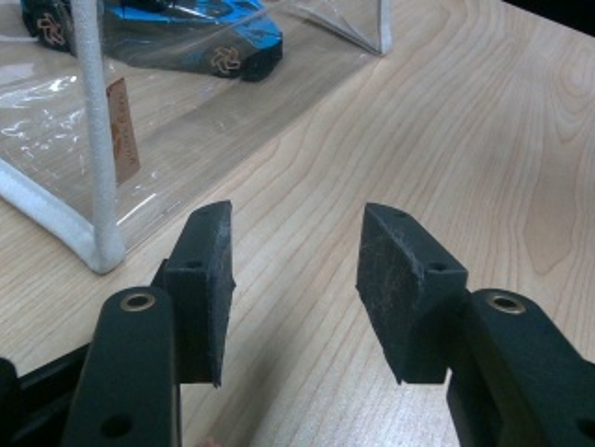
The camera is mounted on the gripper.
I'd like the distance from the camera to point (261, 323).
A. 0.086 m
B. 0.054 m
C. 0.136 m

C. 0.136 m

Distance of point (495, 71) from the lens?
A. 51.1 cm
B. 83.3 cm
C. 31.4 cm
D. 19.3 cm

C. 31.4 cm

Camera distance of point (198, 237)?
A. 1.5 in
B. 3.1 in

B. 3.1 in

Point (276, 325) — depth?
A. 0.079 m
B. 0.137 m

B. 0.137 m

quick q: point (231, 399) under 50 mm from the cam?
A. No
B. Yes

A. No

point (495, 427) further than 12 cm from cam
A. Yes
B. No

B. No

